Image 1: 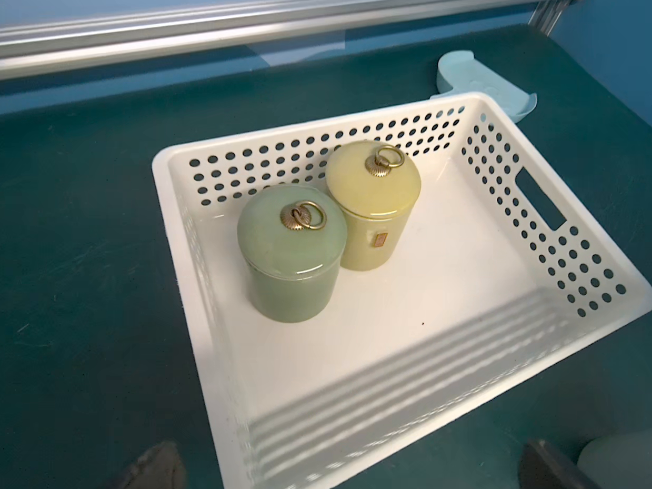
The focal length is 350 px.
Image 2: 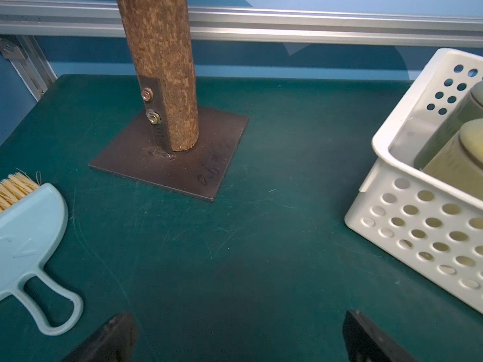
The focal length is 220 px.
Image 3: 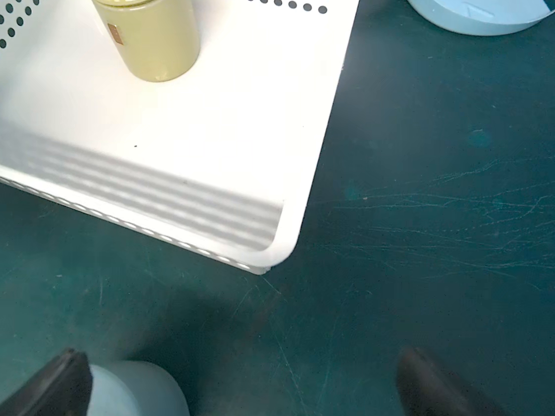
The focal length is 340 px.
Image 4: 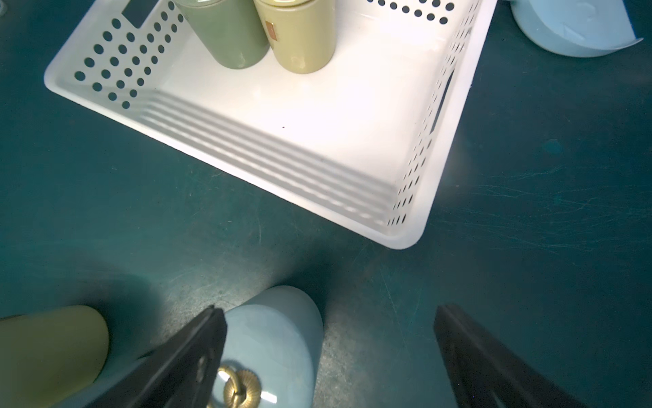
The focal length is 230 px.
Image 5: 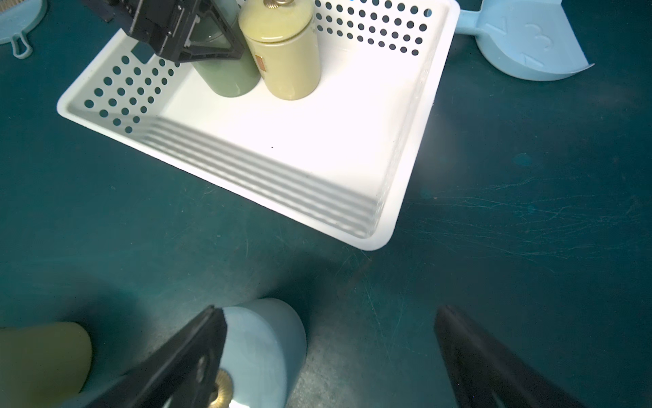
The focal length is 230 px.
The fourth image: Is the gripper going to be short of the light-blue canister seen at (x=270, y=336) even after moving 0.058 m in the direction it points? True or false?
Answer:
false
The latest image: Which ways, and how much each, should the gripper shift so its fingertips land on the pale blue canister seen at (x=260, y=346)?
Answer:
0.042 m to the left, 0.058 m down, 0.028 m forward
